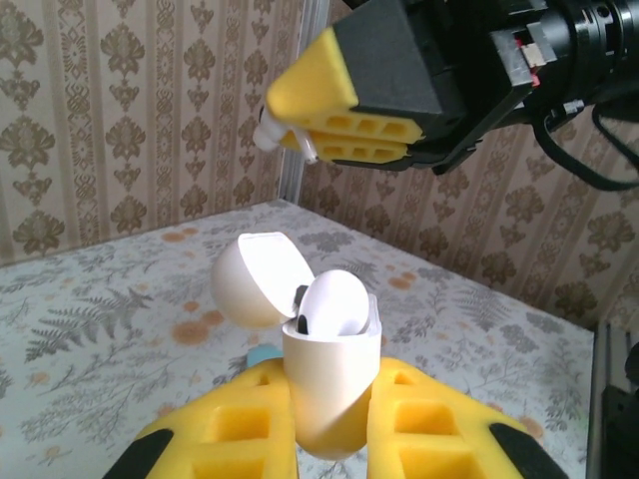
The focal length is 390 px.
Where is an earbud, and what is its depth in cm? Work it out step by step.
Location: (333, 308)
Endpoints: (301, 304), (368, 304)
Span in pixels = 368 − 301 = 67 px
Actual span ≈ 1.5 cm
Depth = focal length × actual span ÷ span in pixels = 390 × 1.5 ÷ 67 = 8.7 cm
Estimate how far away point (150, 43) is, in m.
0.62
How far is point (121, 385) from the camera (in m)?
0.39
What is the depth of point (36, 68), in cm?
51.1
